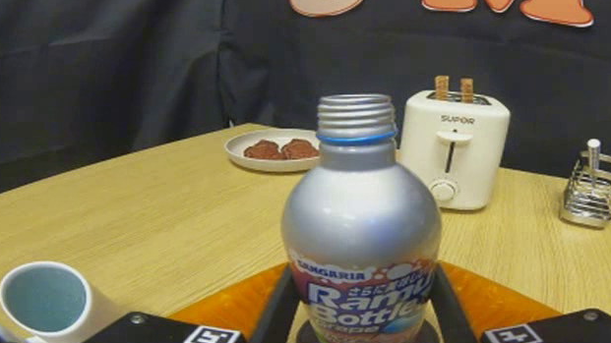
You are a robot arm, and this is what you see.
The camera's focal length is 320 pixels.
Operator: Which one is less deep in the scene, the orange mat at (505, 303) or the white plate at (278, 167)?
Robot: The orange mat.
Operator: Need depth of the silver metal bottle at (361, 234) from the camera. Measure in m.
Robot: 0.102 meters.
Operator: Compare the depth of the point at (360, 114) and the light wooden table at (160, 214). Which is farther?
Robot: The light wooden table at (160, 214).
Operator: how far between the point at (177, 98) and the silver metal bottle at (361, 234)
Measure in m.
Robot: 0.873 meters.
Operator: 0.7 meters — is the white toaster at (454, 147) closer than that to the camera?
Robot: Yes.
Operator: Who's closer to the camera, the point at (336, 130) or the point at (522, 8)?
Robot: The point at (336, 130).
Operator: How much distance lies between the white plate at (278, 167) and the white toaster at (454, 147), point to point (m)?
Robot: 0.267 meters.
